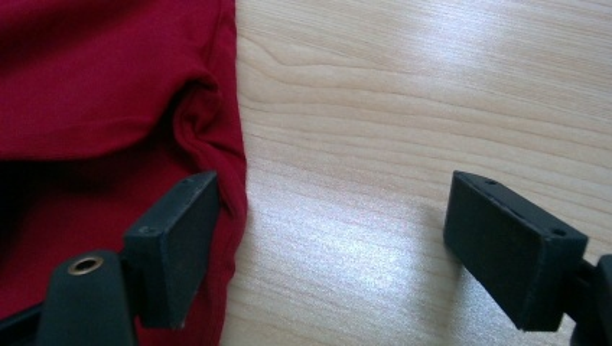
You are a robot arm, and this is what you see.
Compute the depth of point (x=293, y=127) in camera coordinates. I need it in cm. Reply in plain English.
Point (x=293, y=127) sits about 13.1 cm away.
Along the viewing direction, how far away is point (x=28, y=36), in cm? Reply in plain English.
Roughly 14.3 cm from the viewpoint.
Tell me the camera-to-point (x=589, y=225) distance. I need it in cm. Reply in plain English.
Close to 11.2 cm.
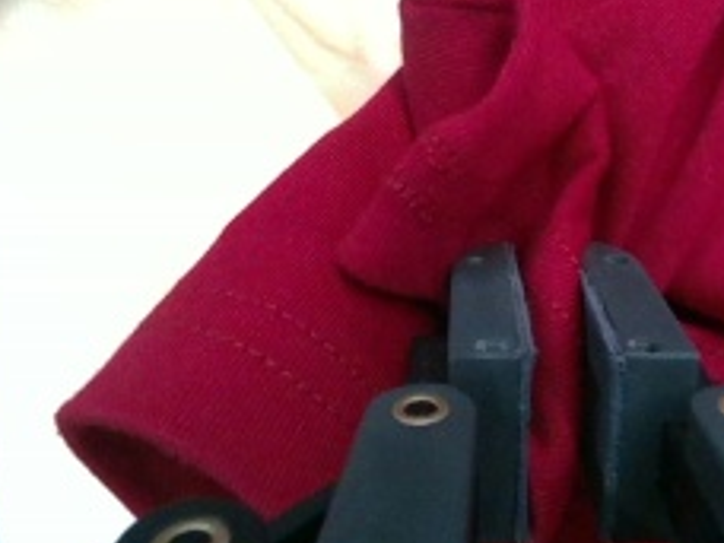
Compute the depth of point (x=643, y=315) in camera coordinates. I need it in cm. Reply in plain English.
Point (x=643, y=315) sits about 7.7 cm away.
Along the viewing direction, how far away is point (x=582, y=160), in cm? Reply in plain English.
Roughly 11.0 cm from the viewpoint.
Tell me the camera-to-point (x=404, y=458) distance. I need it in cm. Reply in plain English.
Close to 6.3 cm.
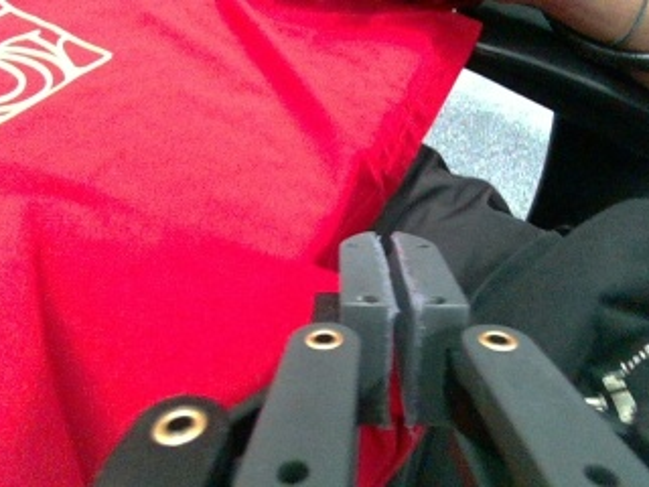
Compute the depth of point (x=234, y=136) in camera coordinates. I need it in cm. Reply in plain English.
Point (x=234, y=136) sits about 20.2 cm away.
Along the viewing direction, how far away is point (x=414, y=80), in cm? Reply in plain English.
Roughly 24.9 cm from the viewpoint.
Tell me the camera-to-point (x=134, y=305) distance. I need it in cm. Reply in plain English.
Close to 15.0 cm.
